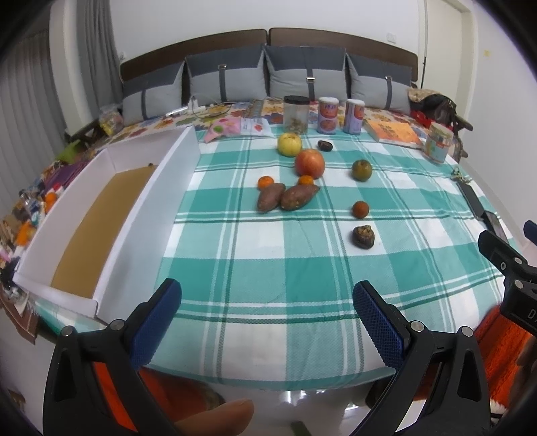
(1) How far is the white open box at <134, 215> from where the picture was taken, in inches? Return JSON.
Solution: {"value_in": 9.5}
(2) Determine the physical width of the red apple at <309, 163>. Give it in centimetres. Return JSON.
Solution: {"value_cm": 6.5}
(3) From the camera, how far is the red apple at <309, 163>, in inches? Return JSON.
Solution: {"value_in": 16.2}
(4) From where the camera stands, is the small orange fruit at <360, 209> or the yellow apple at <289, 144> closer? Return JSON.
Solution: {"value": "small orange fruit"}
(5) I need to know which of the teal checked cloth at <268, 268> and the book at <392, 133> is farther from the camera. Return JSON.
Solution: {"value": "book"}
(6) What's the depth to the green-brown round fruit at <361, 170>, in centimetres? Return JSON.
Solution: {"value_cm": 40.9}
